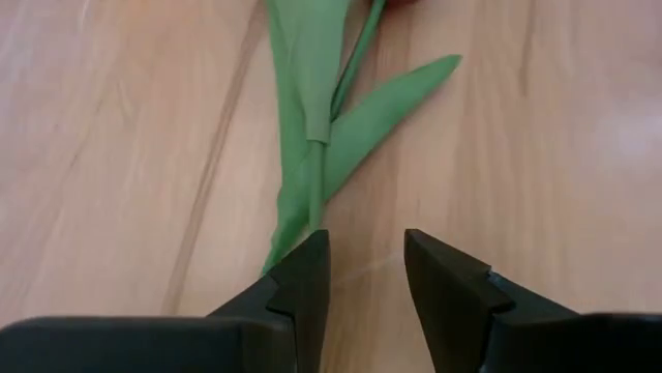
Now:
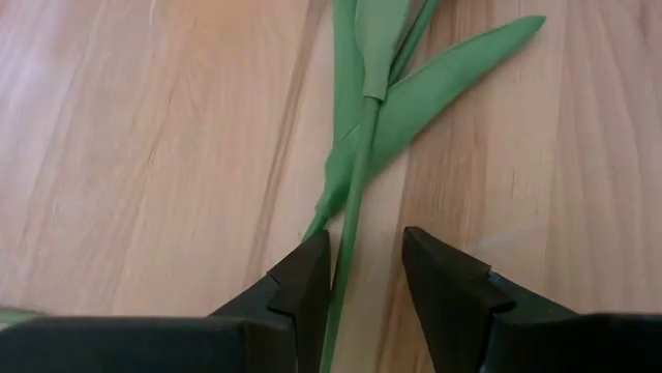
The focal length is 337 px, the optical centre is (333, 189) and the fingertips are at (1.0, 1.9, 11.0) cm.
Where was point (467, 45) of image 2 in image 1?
[395, 83]
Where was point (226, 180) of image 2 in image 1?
[153, 192]
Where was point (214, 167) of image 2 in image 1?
[142, 178]
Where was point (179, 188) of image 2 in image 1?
[104, 197]
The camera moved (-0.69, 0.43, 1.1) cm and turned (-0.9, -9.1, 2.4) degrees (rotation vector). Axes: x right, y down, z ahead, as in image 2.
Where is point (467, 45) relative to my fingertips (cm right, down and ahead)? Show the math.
In image 1: (395, 83)
Lens distortion: small
Corrected for the turn = (395, 83) rotated by (0.9, 9.1, -2.4) degrees = (448, 69)
Parallax in y = 69 - 45 = 24 px
Pixels from centre = 69 - 189 = -120 px
Depth = (focal length * move down - pixels from centre * move ahead) / parallax = (337 * 0.43 - (-120) * 1.1) / 24 = (144.91 - (-132)) / 24 = 276.91 / 24 = 11.5 cm
Right of the camera = (x - centre x) * depth / focal length = (467 - 333) * 11.5 / 337 = 4.6 cm
Down from the camera = (y - centre y) * depth / focal length = (45 - 189) * 11.5 / 337 = -4.9 cm
Offset = (right, down, depth) - fingertips = (4.6, -4.9, 11.5) - (1.0, 1.9, 11.0) = (3.6, -6.8, 0.5) cm
Between the fingers? no
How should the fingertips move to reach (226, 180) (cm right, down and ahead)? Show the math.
In image 1: (153, 192)
Lens distortion: small, but there's too little parallax to triangulate reliably
Estimated depth ~ 12.0 cm
Right of the camera = (x - centre x) * depth / focal length = (226 - 333) * 12.0 / 337 = -3.8 cm
Down from the camera = (y - centre y) * depth / focal length = (180 - 189) * 12.0 / 337 = -0.3 cm
Offset = (right, down, depth) - fingertips = (-3.8, -0.3, 12.0) - (1.0, 1.9, 11.0) = (-4.8, -2.2, 1.0) cm
Between the fingers? no
